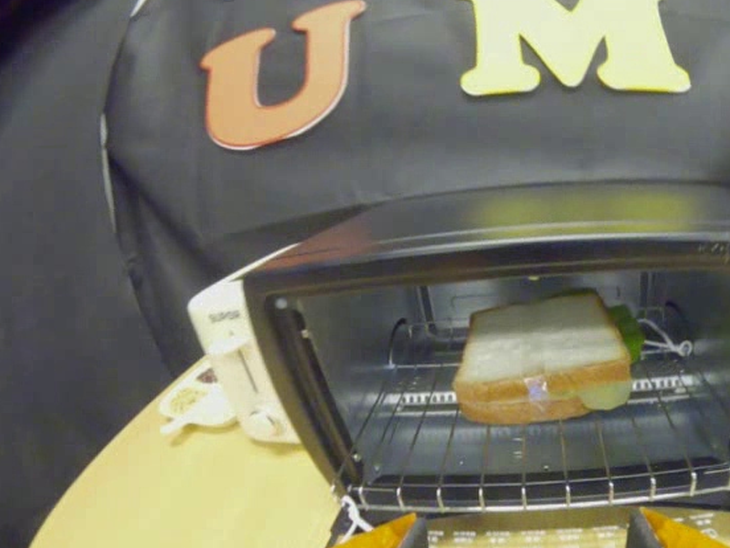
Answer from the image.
Q1. Point (648, 403) farther than point (595, 380) by?
A1. ~4.5 cm.

Q2. Compare the depth of the toaster oven @ (520, 232) and the white appliance @ (236, 356). Which is farther?
A2. The white appliance.

Q3. If I'm looking through this camera, how far away is point (279, 197)?
A3. ~70.4 cm.

Q4. please estimate depth for point (429, 148)
A4. ~62.1 cm.

Q5. At what distance from the camera does point (290, 269) appear?
A5. ~21.0 cm.

Q6. what depth is point (251, 432) at
A6. ~38.7 cm.

Q7. How far off is point (646, 397) from whoever took this picture?
A7. ~24.8 cm.

Q8. Find the real distance, not the image one, between the toaster oven @ (520, 232) and point (429, 148).
A8. ~48.4 cm.

